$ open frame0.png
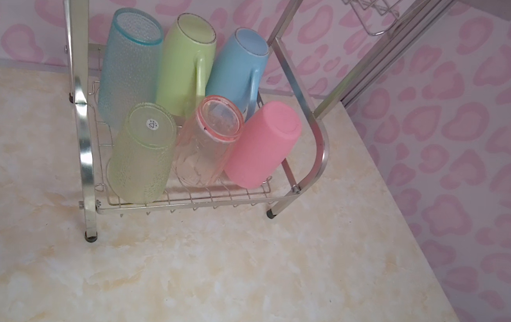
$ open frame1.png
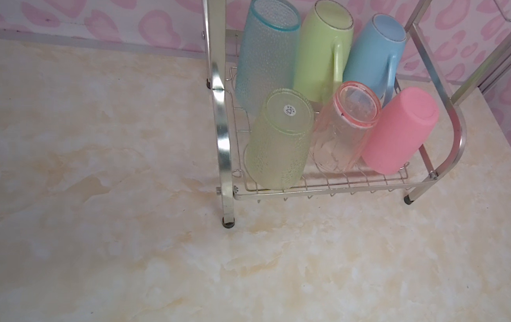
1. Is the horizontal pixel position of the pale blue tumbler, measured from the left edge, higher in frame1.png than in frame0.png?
yes
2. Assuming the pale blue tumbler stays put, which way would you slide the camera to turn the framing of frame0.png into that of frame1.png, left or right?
left
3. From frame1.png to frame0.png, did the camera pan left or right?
right
